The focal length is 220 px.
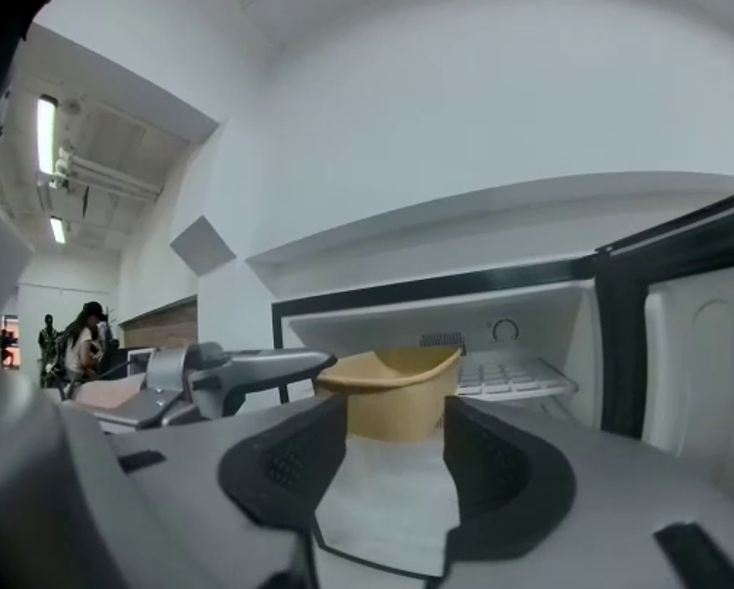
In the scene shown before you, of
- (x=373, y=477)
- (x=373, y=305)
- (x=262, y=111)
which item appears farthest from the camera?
(x=262, y=111)

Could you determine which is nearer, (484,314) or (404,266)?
(484,314)

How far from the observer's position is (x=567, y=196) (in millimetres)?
426

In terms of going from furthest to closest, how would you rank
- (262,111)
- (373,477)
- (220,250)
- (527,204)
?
1. (262,111)
2. (220,250)
3. (527,204)
4. (373,477)

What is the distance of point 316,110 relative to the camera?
28.54 inches

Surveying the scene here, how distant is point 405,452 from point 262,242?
2.613ft

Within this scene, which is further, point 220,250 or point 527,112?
point 220,250

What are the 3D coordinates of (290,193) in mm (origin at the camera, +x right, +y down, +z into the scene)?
(-275, -354, 729)

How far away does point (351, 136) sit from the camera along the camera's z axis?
0.630 meters

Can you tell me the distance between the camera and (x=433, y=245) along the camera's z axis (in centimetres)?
63.8

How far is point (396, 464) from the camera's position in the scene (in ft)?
1.396

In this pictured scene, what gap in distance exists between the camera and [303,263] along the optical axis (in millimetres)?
875

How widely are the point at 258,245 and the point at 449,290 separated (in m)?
0.779

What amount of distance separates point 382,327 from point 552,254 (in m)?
0.510

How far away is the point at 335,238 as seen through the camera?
0.708 metres

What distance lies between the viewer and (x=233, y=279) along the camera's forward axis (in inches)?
31.54

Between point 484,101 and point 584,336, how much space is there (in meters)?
0.663

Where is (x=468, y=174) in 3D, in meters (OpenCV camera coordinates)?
(0.239, -0.295, 0.459)

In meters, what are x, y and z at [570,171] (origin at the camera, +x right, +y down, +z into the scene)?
(0.461, -0.293, 0.342)

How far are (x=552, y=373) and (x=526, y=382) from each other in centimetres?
4.5

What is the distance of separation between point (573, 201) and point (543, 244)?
170 mm

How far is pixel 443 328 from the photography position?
1.312ft
